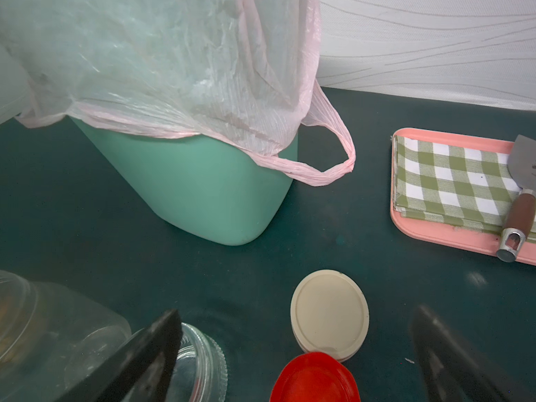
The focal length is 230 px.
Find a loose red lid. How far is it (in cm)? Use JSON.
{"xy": [314, 379], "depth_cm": 20.4}
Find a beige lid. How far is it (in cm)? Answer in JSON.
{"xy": [330, 313], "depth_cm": 24.0}
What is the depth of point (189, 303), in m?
0.27
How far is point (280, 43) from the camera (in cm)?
17.6
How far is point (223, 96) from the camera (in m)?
0.15
